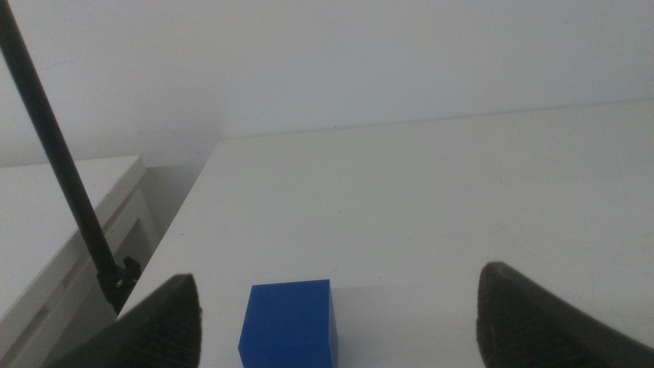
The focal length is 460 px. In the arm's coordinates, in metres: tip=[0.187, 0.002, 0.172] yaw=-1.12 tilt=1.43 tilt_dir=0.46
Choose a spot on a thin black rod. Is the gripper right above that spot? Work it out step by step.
Thin black rod: at (14, 49)
Where the gripper would land: below the image
Gap right in the image: about -0.255 m
Gap up in the image: about 0.293 m
Image right, in the arm's axes = (cos(yaw), sin(yaw)) = (cos(-1.12), sin(-1.12)) = (0.436, -0.900)
Image up, in the arm's axes = (-sin(yaw), cos(yaw)) = (0.900, 0.436)
Move = gap right * image right + gap up * image up = -0.255 * (0.436, -0.900) + 0.293 * (0.900, 0.436) = (0.153, 0.357) m
Target = tip + move = (0.187, 0.002) + (0.153, 0.357) = (0.340, 0.359) m
Distance to move = sqrt(0.153^2 + 0.357^2) = 0.388 m
Lined up (within 0.02 m)? 0.388 >= 0.02, so no
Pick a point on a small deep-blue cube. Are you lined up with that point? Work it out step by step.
Small deep-blue cube: at (289, 340)
Where the gripper would land: below the image
Gap right in the image: about -0.036 m
Gap up in the image: about 0.094 m
Image right, in the arm's axes = (cos(yaw), sin(yaw)) = (cos(-1.12), sin(-1.12)) = (0.436, -0.900)
Image up, in the arm's axes = (-sin(yaw), cos(yaw)) = (0.900, 0.436)
Move = gap right * image right + gap up * image up = -0.036 * (0.436, -0.900) + 0.094 * (0.900, 0.436) = (0.069, 0.073) m
Target = tip + move = (0.187, 0.002) + (0.069, 0.073) = (0.256, 0.075) m
Distance to move = sqrt(0.069^2 + 0.073^2) = 0.100 m
Lined up (within 0.02 m)? 0.100 >= 0.02, so no
